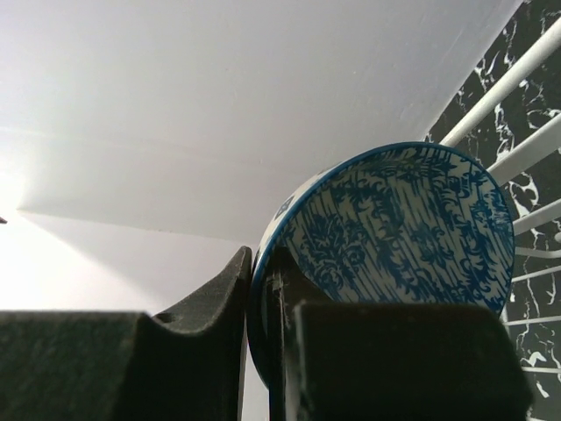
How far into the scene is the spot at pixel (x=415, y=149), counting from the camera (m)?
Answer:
0.147 m.
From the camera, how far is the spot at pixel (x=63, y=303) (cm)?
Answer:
90.3 cm.
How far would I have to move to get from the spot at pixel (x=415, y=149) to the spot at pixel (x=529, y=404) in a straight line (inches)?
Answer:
5.1 in.
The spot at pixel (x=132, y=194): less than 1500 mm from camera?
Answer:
Yes.
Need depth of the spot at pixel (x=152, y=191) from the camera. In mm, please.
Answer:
798 mm.
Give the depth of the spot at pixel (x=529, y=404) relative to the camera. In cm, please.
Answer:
3.0 cm.
